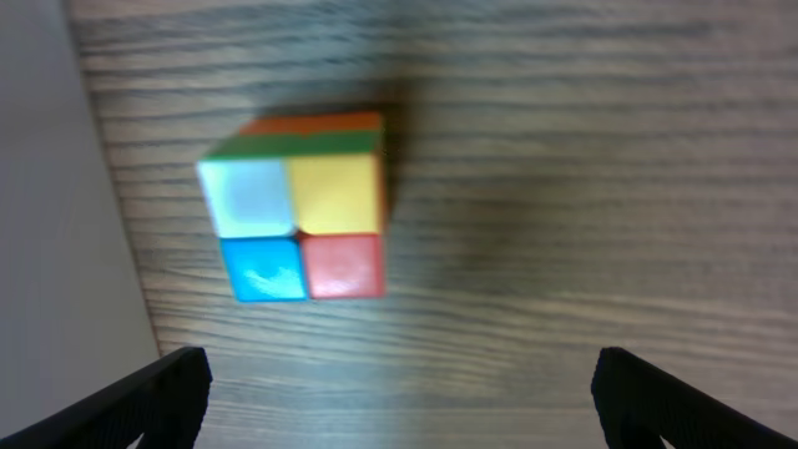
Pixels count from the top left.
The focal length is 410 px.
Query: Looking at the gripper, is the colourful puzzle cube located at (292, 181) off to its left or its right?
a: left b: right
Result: a
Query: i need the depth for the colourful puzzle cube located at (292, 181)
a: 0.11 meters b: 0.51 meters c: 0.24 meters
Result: a
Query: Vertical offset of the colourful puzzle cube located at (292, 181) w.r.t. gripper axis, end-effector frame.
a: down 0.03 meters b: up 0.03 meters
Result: b
